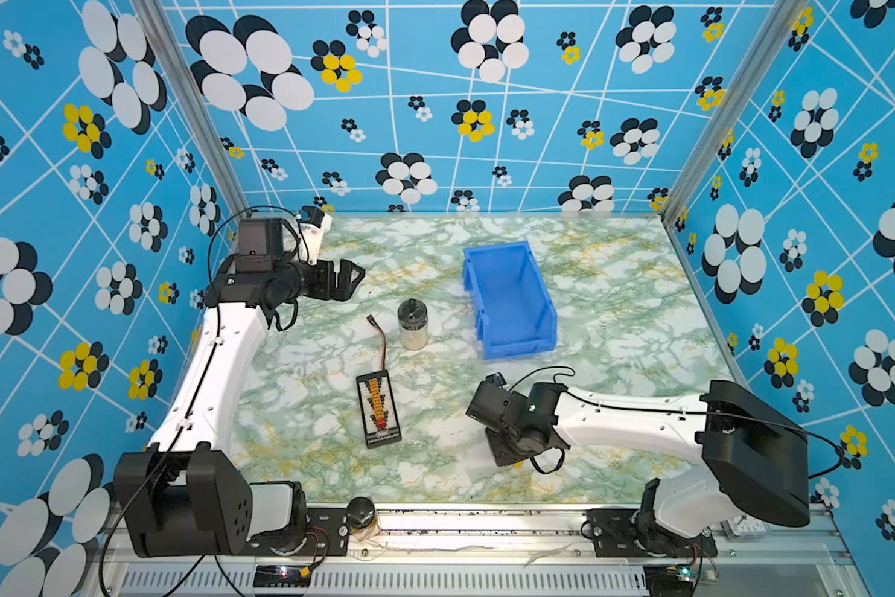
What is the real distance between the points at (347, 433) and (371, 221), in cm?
56.1
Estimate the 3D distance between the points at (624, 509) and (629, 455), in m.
0.101
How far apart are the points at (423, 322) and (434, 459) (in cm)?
25.7
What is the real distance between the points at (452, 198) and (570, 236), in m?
0.332
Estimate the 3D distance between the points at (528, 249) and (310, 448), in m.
0.611
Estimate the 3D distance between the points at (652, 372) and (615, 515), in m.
0.302
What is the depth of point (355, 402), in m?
0.895
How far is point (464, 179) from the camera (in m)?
1.195
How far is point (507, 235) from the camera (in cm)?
117.9
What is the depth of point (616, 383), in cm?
92.0
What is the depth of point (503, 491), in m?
0.796
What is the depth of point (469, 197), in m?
1.233
